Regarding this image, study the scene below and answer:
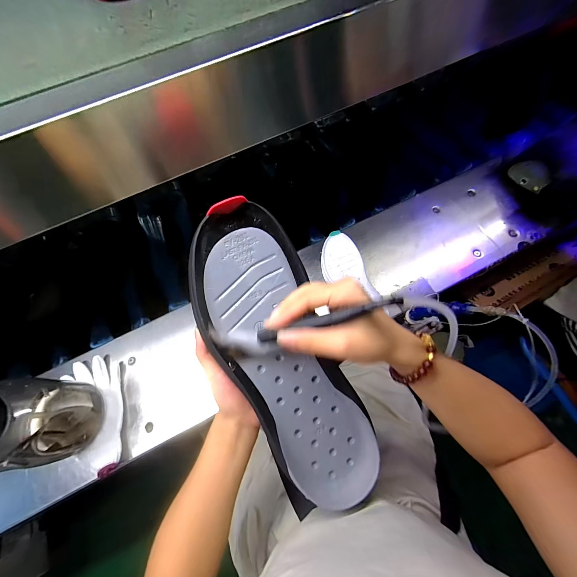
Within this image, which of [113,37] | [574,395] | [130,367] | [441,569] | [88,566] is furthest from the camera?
[574,395]

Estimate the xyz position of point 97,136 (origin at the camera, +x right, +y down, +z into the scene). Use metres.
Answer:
(-0.374, -0.296, 0.530)

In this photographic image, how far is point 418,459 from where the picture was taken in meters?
0.402

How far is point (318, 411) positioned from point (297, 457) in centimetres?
4.9

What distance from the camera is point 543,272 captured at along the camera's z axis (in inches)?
26.09

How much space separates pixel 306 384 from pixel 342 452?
3.47 inches

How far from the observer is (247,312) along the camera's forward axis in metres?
0.286

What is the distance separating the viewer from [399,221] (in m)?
0.637

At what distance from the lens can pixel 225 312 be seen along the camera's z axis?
0.917 ft

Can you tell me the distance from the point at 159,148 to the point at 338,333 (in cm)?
60.0

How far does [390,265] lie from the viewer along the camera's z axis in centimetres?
60.3

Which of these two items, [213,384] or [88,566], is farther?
[88,566]

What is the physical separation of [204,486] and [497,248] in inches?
27.49

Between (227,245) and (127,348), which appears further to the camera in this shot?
(127,348)

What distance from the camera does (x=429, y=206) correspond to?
0.643 m

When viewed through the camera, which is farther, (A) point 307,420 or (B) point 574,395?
(B) point 574,395

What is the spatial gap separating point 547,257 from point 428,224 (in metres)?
0.345

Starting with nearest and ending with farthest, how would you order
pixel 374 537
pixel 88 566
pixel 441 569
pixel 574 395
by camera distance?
pixel 441 569 < pixel 374 537 < pixel 88 566 < pixel 574 395

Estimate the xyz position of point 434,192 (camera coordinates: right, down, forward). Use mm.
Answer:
(350, -231, 650)

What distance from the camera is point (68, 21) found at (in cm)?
28.0

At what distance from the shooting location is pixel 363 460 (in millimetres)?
292

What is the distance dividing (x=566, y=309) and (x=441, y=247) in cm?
29.9

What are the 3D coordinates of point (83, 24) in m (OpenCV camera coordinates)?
(-0.211, -0.271, 0.278)
